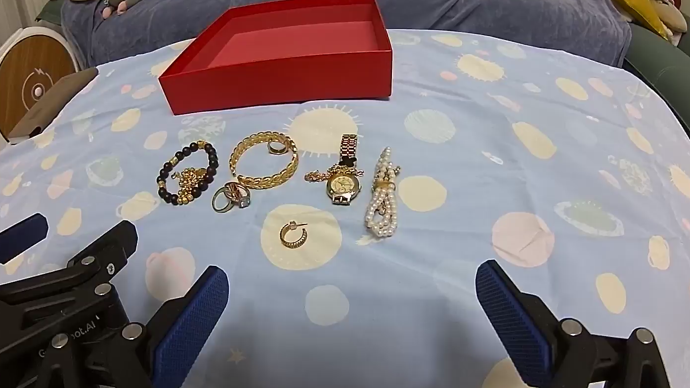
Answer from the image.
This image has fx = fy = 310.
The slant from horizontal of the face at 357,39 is 2 deg.
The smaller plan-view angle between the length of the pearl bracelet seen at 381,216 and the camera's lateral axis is 78 deg.
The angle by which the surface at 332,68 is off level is 90 deg.
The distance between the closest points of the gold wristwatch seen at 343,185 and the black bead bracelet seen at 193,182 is 77 millimetres.
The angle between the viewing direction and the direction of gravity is 39 deg.
